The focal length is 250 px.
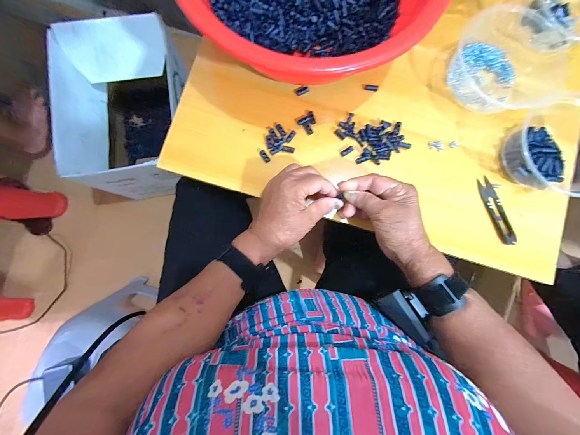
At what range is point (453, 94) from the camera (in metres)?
0.37

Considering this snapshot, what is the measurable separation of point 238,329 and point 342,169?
0.841 ft

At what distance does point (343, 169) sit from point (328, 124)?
7.0cm

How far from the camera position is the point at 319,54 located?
36.6cm

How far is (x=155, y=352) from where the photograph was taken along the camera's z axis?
0.725 ft

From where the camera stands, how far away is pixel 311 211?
12.18 inches

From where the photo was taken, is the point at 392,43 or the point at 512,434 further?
the point at 392,43

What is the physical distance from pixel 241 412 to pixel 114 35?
0.86 m

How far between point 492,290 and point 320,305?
66.3cm

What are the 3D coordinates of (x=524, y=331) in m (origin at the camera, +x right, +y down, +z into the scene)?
(0.851, 0.413, 0.894)

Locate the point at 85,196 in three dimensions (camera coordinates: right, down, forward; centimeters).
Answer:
(-67.9, -6.9, 81.7)

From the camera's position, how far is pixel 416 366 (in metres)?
0.19

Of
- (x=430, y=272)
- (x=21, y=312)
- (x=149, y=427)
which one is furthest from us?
(x=21, y=312)

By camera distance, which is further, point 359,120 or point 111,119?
point 111,119

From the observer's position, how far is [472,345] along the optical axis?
24.7cm

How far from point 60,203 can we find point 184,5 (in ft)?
2.90

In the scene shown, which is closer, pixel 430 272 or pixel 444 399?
pixel 444 399

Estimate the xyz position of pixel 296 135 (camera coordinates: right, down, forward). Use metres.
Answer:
(0.009, -0.121, 0.363)

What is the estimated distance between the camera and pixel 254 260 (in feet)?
0.93

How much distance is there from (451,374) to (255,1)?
1.546ft

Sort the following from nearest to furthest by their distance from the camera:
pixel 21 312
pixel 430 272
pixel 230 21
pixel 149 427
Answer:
pixel 149 427, pixel 430 272, pixel 230 21, pixel 21 312

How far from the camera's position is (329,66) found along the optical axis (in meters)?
0.29

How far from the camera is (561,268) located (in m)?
0.71
